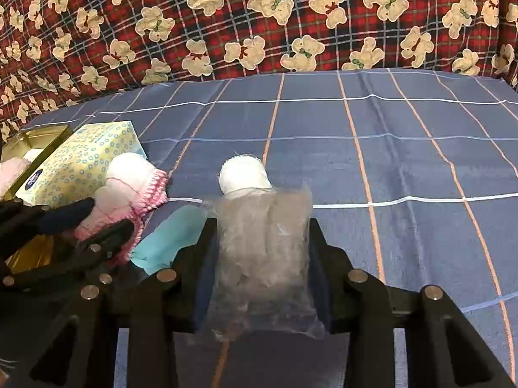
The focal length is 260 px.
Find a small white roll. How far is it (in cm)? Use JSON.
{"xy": [243, 171], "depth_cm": 19.2}
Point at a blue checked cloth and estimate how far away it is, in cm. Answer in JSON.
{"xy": [439, 179], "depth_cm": 18.8}
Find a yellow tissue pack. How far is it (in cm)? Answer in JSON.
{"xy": [73, 173], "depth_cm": 18.2}
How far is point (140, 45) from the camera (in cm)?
40.9
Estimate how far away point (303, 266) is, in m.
0.101
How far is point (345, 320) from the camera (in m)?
0.062
